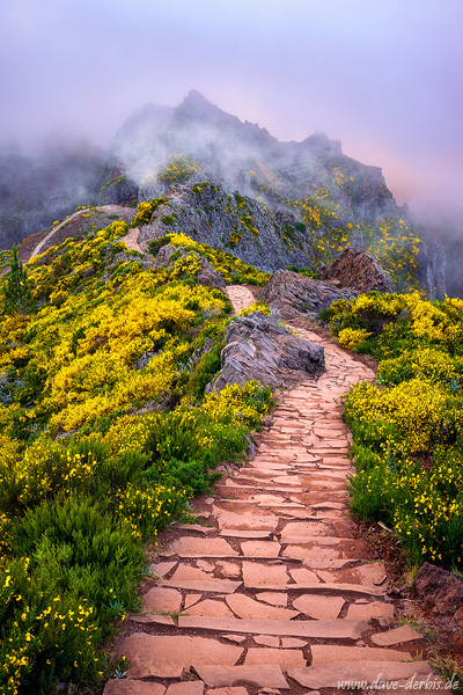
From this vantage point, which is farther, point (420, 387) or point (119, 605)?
point (420, 387)

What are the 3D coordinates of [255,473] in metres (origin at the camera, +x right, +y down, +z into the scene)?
(0.39, 2.08, 5.96)

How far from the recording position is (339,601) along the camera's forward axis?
3227 mm

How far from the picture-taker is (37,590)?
2570 millimetres

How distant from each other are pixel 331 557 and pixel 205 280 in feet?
64.1

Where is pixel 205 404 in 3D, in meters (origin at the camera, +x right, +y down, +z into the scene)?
(-0.59, 1.29, 8.08)

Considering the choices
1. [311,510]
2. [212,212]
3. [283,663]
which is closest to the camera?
[283,663]

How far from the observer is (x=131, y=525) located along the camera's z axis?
12.4ft

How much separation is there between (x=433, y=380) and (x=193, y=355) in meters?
7.26

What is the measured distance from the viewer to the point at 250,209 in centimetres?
6038

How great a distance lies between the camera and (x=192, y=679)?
96.4 inches

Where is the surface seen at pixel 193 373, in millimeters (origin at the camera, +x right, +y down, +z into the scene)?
(-1132, 784, 10820)

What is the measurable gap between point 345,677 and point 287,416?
6.24 m

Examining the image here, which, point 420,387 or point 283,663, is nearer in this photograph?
point 283,663

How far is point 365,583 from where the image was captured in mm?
3471

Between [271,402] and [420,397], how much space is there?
3.33 metres

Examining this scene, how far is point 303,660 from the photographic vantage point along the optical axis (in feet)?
8.56

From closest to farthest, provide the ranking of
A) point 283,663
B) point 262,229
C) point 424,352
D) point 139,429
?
point 283,663 < point 139,429 < point 424,352 < point 262,229

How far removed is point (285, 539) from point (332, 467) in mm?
2145

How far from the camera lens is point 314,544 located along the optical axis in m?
4.14

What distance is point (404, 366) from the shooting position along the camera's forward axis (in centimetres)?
1051

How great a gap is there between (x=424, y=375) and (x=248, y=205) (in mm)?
56696

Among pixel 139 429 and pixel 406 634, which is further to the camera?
pixel 139 429
